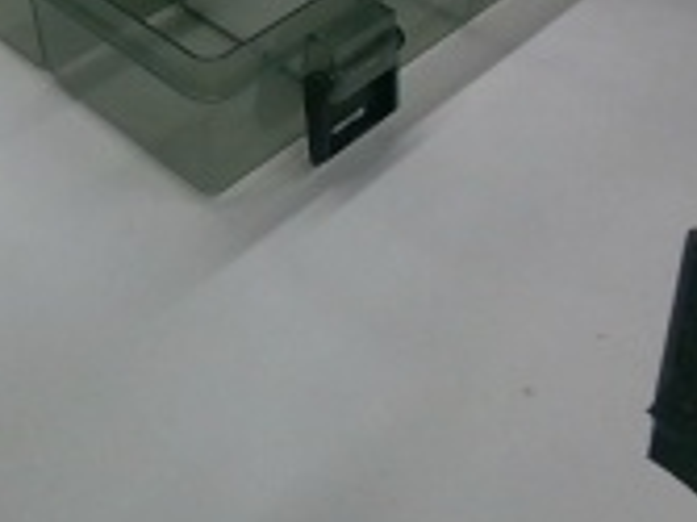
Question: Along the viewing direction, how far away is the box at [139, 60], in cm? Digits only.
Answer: 18.4

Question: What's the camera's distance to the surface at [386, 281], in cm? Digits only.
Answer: 20.3

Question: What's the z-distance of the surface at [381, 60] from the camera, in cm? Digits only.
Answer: 20.7

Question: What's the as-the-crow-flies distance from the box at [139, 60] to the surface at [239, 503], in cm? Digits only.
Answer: 9.0

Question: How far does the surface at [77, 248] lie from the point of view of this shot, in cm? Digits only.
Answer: 19.9

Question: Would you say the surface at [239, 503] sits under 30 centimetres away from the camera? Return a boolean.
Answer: true

